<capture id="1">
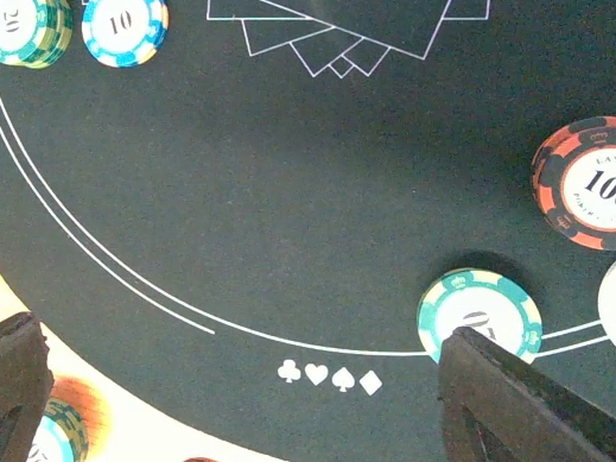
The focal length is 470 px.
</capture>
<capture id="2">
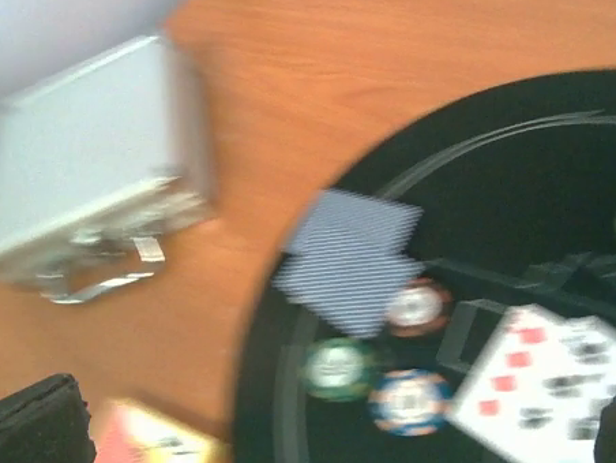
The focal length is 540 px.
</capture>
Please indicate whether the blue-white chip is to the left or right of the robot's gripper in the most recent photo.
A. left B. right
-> B
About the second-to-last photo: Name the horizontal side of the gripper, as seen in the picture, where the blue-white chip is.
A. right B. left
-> B
